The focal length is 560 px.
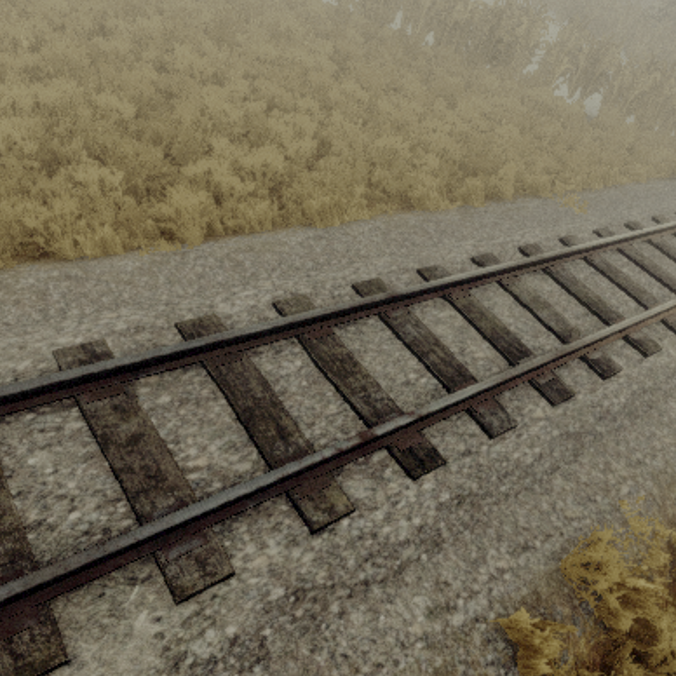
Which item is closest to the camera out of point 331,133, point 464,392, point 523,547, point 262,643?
point 262,643

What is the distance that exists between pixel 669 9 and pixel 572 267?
27.5 m

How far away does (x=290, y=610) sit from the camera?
3.84m

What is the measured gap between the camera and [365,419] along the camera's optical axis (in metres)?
5.13

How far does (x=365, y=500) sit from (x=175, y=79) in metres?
8.90

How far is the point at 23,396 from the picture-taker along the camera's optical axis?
15.0 ft

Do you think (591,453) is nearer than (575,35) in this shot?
Yes

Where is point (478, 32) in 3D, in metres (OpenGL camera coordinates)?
(4.40, 9.32, -17.41)

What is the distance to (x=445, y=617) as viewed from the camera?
13.3 ft

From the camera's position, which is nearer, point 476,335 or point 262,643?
point 262,643

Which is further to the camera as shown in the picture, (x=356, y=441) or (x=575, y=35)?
(x=575, y=35)

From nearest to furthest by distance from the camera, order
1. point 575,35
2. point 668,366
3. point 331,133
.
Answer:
point 668,366 < point 331,133 < point 575,35

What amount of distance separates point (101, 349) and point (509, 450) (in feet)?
12.6

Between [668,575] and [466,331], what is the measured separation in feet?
11.0

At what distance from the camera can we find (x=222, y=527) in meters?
4.16

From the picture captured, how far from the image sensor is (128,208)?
7076mm

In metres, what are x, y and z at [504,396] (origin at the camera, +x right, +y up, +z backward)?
(1.81, -0.64, -5.80)

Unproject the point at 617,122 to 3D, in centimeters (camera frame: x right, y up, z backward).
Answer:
(826, 629, -1594)

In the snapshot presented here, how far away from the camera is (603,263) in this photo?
8.45 metres

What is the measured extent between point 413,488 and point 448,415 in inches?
36.8

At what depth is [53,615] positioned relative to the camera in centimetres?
350

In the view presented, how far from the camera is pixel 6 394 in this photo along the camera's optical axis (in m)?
4.42

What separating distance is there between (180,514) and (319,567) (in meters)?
1.06
